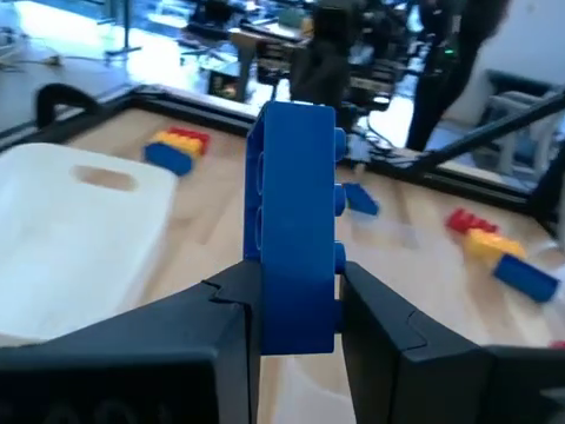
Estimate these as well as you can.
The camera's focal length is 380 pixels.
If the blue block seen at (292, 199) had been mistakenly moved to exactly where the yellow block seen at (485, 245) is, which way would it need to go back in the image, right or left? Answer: left
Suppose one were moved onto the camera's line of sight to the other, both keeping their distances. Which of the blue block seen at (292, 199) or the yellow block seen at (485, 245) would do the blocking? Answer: the blue block
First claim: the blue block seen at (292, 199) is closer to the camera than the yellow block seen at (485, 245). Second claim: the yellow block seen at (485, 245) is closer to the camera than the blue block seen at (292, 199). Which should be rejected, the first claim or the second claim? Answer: the second claim
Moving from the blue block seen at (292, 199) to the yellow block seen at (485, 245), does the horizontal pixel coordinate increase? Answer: yes
